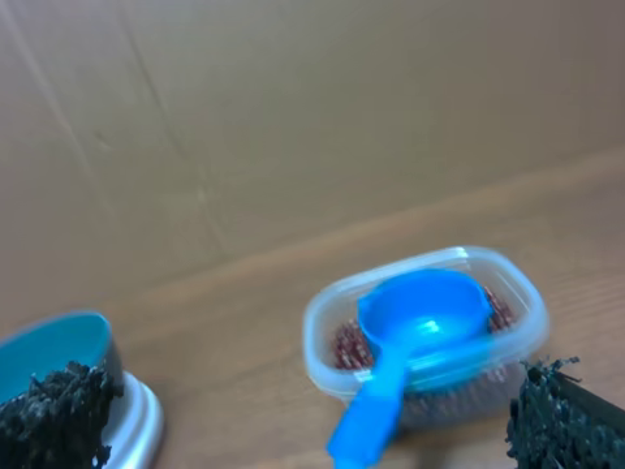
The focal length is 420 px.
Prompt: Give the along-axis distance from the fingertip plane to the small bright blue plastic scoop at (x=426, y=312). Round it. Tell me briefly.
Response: Around 8 inches forward.

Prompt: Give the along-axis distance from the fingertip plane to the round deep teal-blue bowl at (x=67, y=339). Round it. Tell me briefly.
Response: Around 9 inches forward.

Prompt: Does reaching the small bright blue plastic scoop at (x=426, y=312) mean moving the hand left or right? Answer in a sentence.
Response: For the small bright blue plastic scoop at (x=426, y=312), it's right.

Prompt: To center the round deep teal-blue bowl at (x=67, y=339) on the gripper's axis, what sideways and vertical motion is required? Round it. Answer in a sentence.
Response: The sideways and vertical offset from the gripper's axis to the round deep teal-blue bowl at (x=67, y=339) is 9 inches to the left and 7 inches down.

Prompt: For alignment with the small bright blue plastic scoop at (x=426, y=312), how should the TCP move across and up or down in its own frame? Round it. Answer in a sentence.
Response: The alignment correction needed for the small bright blue plastic scoop at (x=426, y=312) in the end effector's frame is 3 inches to the right and 5 inches down.

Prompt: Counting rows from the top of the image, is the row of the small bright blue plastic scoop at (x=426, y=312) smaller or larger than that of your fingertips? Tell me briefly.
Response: The row number is smaller for the small bright blue plastic scoop at (x=426, y=312).

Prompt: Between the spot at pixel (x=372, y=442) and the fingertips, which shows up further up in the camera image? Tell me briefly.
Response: The fingertips are further up in the camera image.

